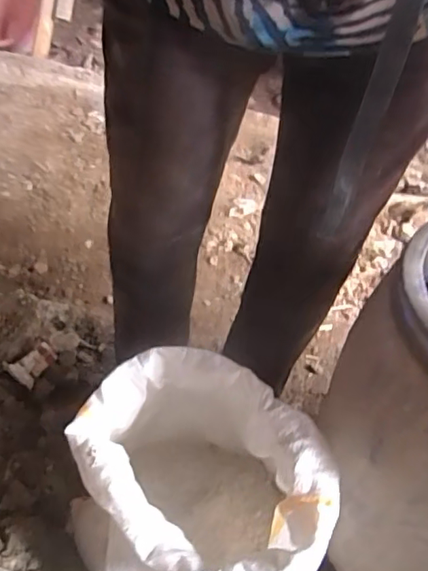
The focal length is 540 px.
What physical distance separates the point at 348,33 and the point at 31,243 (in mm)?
956

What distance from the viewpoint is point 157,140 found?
594mm

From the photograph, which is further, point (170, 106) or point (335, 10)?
point (170, 106)

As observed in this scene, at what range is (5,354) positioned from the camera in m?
0.957

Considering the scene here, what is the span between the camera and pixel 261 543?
0.640 meters

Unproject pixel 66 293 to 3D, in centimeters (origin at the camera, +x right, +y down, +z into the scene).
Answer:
(-31.9, 2.0, 114.2)

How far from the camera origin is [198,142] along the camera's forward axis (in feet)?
2.001

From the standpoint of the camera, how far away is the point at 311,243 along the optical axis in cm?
63.7

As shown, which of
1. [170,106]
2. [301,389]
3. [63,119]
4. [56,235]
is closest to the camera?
[170,106]

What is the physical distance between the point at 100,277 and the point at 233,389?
0.676 meters

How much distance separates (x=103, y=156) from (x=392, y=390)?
118.0cm

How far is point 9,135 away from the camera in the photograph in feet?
5.051

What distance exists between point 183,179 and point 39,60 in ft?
4.135

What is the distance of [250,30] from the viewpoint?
51.4cm

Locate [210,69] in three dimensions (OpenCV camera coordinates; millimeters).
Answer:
(-7, -210, 569)

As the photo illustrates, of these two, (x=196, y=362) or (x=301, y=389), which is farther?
(x=301, y=389)

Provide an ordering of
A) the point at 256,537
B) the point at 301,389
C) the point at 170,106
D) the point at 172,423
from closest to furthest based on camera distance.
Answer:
the point at 170,106
the point at 256,537
the point at 172,423
the point at 301,389

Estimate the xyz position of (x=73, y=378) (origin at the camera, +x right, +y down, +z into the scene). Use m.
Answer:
(-0.267, 0.176, 0.983)

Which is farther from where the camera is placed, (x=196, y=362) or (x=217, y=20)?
(x=196, y=362)

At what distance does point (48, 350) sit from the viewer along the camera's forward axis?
0.951 metres

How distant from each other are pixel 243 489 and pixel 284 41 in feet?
1.610

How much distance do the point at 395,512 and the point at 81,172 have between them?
1198 millimetres

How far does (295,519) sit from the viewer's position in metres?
0.483
